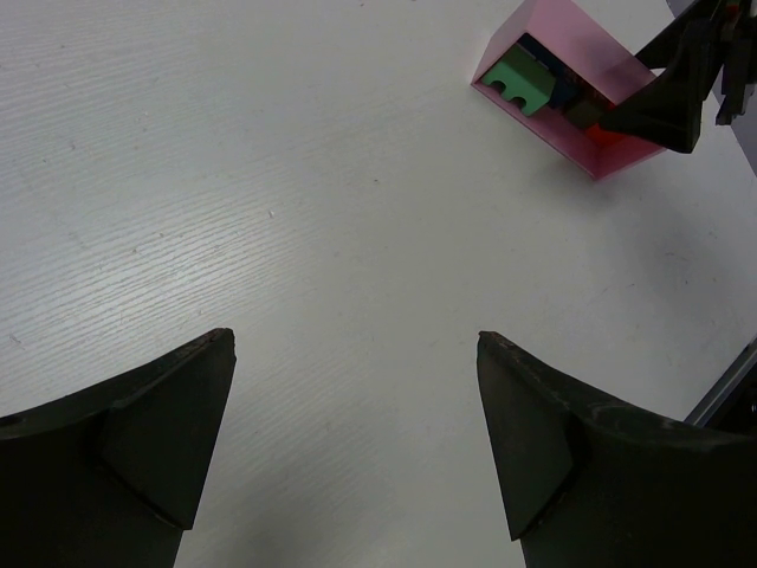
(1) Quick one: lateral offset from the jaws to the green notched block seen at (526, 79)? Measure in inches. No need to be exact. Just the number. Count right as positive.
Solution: +6
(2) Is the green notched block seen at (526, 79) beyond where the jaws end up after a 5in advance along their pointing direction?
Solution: Yep
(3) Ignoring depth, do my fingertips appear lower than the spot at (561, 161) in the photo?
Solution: Yep
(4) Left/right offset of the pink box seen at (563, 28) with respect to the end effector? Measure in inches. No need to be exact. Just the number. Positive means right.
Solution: +6
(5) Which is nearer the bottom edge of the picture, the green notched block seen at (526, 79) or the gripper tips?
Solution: The gripper tips
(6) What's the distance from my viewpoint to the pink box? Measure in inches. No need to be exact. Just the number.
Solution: 15
